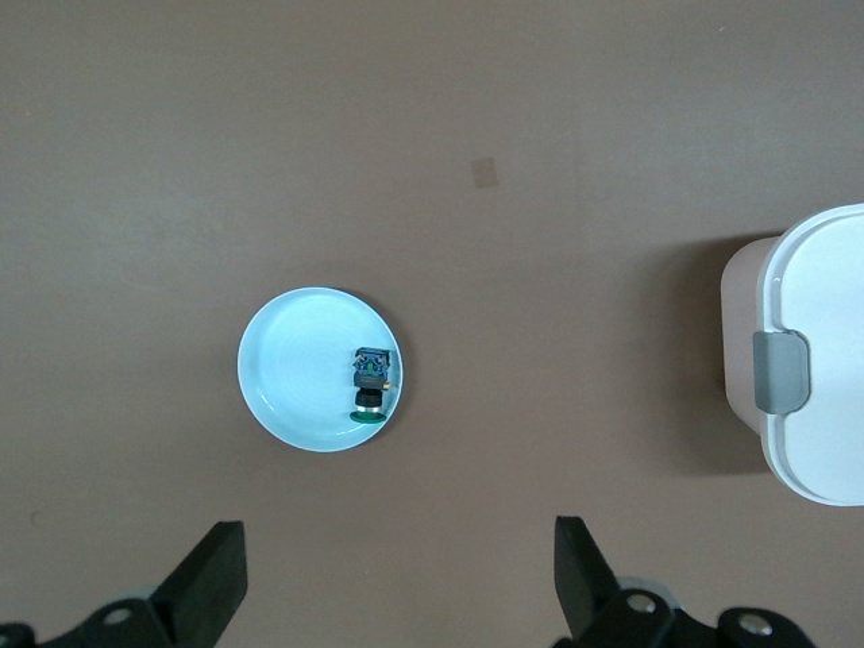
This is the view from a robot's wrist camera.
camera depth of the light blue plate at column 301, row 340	58 cm
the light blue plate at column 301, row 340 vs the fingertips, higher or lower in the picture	Higher
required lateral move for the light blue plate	Left
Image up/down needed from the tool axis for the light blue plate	Up
